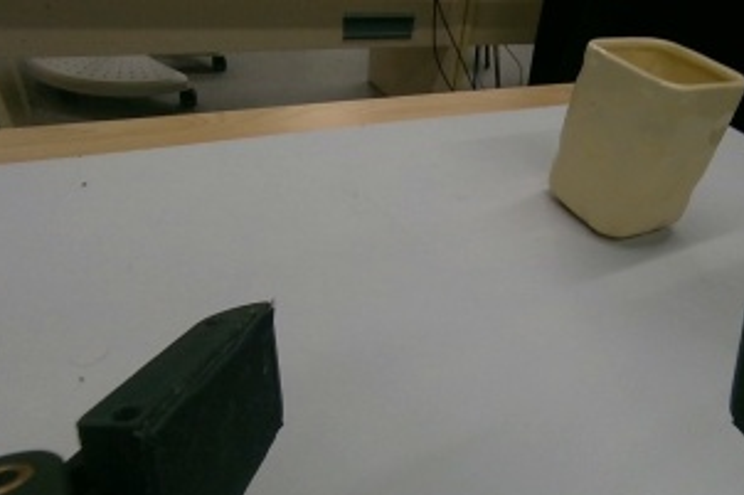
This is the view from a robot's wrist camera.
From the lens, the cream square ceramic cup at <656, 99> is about 29.9 centimetres away.
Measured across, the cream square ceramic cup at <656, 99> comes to 9.5 centimetres.
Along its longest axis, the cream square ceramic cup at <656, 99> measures 13.5 centimetres.
